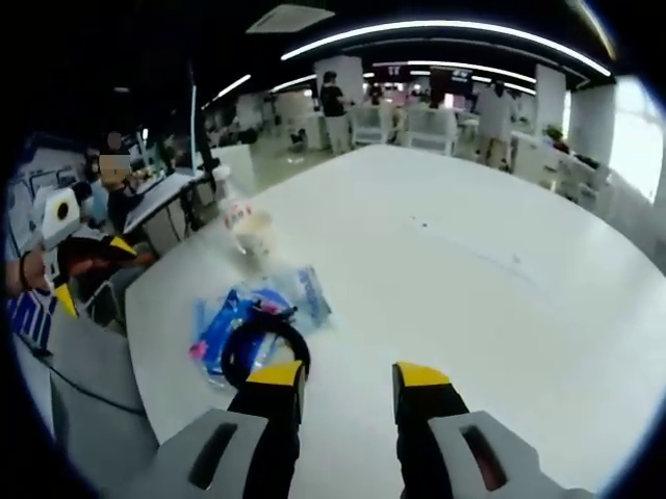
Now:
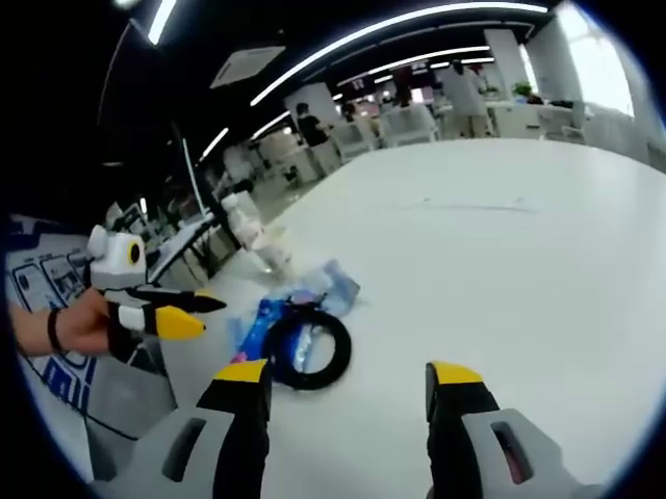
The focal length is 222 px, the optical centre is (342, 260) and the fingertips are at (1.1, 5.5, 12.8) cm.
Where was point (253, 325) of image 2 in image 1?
[218, 314]
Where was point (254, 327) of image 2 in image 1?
[219, 316]
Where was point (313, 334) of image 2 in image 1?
[275, 344]
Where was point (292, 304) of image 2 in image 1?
[261, 309]
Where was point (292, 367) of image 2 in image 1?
[250, 372]
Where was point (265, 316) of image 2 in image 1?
[232, 309]
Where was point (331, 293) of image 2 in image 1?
[301, 308]
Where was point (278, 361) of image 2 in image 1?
[237, 362]
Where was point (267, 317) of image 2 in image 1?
[234, 311]
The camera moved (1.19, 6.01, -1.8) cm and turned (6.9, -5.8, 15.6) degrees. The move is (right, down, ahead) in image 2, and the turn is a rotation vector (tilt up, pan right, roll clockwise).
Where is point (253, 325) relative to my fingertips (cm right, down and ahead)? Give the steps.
In image 1: (218, 314)
Lens distortion: too large to triangulate
Depth ≈ 30.8 cm
Right of the camera ≈ -13.6 cm
Down from the camera ≈ 10.0 cm
Offset = (right, down, depth) − fingertips = (-13.6, 10.0, 30.8) − (1.1, 5.5, 12.8) = (-14.7, 4.5, 18.0) cm
Between the fingers? no
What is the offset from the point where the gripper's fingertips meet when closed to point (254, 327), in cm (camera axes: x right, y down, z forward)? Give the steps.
In image 1: (219, 316)
Lens distortion: too large to triangulate
Depth ≈ 30.4 cm
Right of the camera ≈ -13.2 cm
Down from the camera ≈ 10.2 cm
Offset = (right, down, depth) − fingertips = (-13.2, 10.2, 30.4) − (1.1, 5.5, 12.8) = (-14.3, 4.7, 17.6) cm
Between the fingers? no
